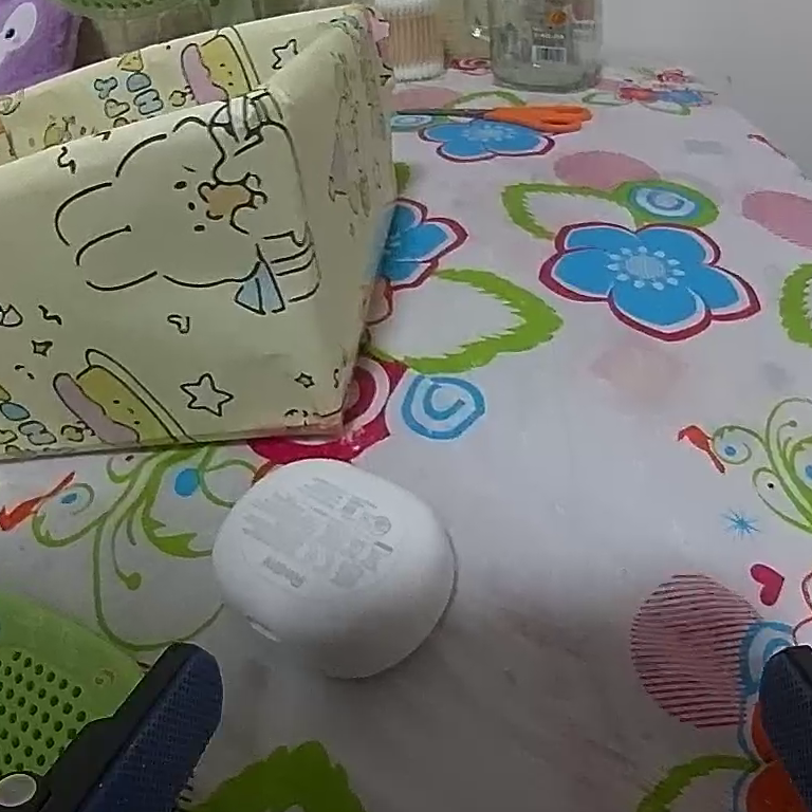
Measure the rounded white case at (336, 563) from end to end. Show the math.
Actual span ≈ 4.3 cm
Endpoints: (273, 640), (401, 487)
Apparent span = √((401 - 273)² + (640 - 487)²) = 199 px
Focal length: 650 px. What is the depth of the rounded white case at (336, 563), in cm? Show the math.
Depth = focal length · actual span / apparent span = 650 · 4.3 / 199 = 14.0 cm
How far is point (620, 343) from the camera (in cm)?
20.5
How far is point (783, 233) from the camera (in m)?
0.259
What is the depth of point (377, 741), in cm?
12.2
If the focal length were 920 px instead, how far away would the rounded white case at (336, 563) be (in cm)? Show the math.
Depth = focal length · actual span / apparent span = 920 · 4.3 / 199 = 19.9 cm
